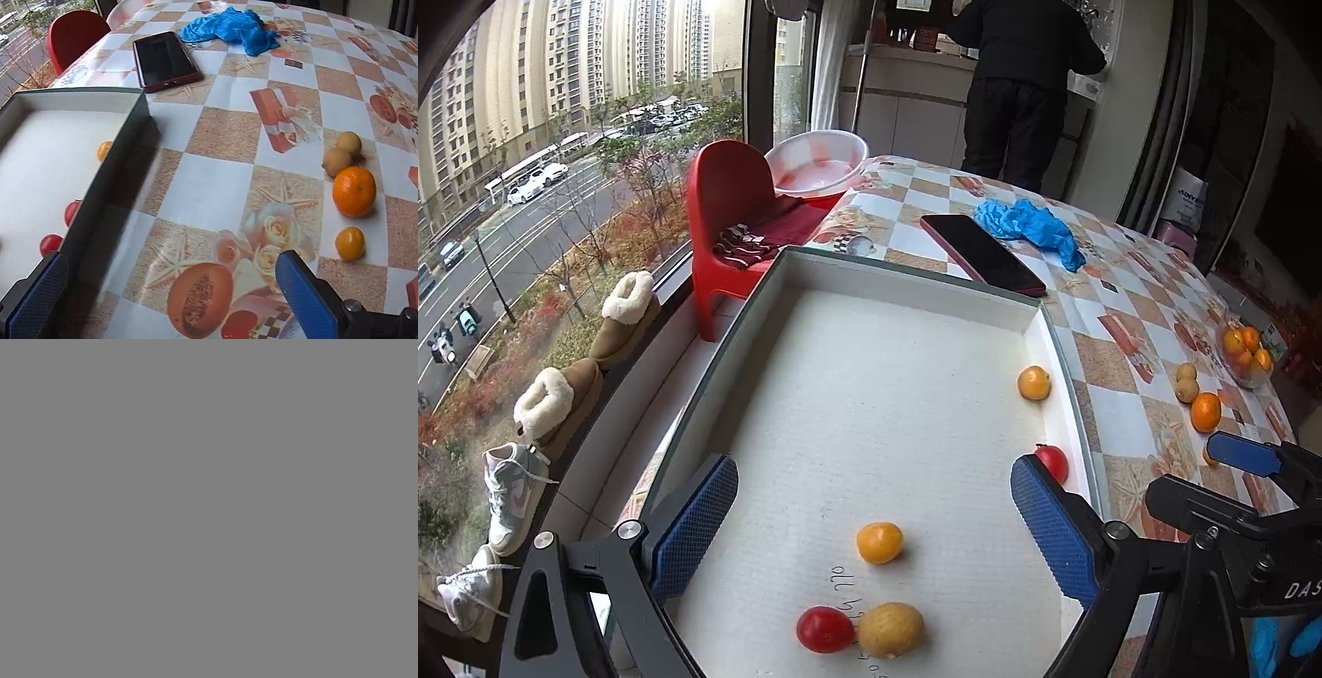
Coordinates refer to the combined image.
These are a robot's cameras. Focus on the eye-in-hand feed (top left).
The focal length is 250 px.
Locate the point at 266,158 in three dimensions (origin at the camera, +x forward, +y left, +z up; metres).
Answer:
(0.212, -0.050, 0.009)

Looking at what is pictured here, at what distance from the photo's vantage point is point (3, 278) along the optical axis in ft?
0.47

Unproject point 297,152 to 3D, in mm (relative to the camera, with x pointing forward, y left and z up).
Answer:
(215, -81, 16)

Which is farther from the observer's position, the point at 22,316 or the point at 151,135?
the point at 151,135

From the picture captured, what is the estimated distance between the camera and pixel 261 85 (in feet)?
0.91

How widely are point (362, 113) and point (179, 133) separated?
8.38 inches

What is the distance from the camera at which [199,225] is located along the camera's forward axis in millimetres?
178

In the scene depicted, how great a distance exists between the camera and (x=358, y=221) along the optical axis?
17.1 cm

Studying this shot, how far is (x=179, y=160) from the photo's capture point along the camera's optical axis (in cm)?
21.7

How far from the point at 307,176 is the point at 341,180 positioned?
0.04 metres

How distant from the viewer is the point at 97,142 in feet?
0.76

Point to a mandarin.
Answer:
(354, 191)

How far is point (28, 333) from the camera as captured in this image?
0.175ft

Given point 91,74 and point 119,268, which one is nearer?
point 119,268

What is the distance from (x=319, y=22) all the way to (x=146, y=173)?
0.47 m

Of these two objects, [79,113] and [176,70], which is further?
[176,70]

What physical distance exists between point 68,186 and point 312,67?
329mm

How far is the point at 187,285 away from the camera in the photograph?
15.3cm
